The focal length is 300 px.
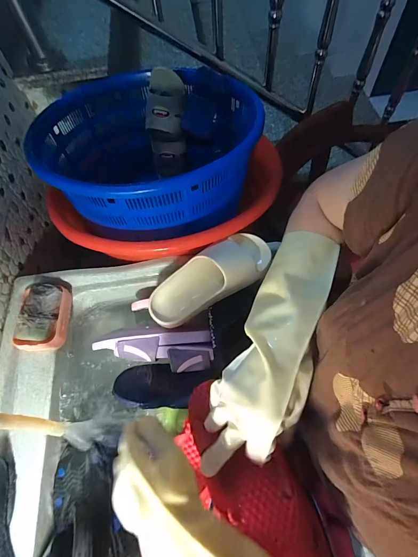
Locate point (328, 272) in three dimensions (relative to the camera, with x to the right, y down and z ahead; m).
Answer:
(0.138, -0.006, 0.351)

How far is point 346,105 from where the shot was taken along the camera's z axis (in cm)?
87.5

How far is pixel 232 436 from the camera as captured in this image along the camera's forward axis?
1.075 feet

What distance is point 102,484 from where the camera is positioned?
46.4cm

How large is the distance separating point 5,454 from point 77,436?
0.116m

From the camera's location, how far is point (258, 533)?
0.347m

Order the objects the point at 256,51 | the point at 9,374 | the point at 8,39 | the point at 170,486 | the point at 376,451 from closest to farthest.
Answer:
the point at 376,451, the point at 170,486, the point at 9,374, the point at 8,39, the point at 256,51

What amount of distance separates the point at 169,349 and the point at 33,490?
295mm

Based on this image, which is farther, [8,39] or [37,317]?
[8,39]

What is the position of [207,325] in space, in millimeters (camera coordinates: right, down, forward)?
(-4, 91, 590)

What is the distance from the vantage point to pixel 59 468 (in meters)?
0.505

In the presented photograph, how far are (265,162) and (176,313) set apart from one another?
400mm

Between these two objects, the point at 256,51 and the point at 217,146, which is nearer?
the point at 217,146

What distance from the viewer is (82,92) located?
696 mm

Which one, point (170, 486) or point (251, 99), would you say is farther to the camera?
point (251, 99)

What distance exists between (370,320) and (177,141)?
681 millimetres

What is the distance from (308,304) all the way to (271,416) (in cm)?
12.5

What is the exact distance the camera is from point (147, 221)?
1.830 feet

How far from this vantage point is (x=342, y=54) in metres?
1.713

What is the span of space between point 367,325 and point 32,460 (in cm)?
54.0

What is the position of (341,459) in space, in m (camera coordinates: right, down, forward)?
(0.120, 0.164, 0.274)

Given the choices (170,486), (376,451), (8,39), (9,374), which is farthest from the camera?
(8,39)

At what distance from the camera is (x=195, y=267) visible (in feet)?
1.805
